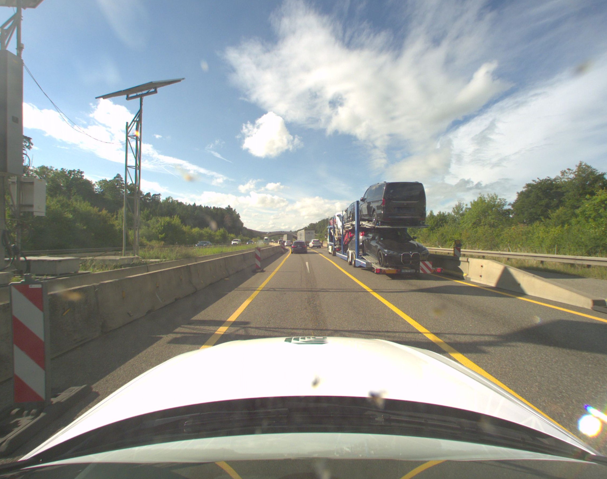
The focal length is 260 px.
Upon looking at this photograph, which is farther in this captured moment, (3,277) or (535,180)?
(535,180)

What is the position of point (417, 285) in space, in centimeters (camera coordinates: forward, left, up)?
(849, -373, -147)

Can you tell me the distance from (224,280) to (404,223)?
791 centimetres

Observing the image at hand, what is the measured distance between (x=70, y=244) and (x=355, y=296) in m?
35.3

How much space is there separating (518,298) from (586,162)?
8512 centimetres

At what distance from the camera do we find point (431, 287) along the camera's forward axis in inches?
321

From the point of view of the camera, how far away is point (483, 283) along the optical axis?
8.58m

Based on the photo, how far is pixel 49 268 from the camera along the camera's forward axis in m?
5.44

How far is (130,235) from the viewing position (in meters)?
42.2

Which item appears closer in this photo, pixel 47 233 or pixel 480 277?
pixel 480 277

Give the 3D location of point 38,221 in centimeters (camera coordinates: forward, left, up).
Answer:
(2615, 2684, 180)

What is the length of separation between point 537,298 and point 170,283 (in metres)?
9.26

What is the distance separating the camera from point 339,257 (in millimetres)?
22159

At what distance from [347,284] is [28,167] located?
826 centimetres

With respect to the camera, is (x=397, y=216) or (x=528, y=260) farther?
(x=528, y=260)

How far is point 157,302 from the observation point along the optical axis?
208 inches

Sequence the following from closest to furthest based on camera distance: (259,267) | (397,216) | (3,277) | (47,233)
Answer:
(3,277) → (397,216) → (259,267) → (47,233)

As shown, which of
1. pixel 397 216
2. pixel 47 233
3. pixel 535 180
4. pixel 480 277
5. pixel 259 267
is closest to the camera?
pixel 480 277

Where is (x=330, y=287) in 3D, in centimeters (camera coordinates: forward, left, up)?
(839, -86, -151)

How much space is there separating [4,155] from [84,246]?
33.3 m

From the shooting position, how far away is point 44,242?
26283 mm

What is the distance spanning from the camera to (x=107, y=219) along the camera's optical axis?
36.3 metres

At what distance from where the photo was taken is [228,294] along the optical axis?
24.0 feet
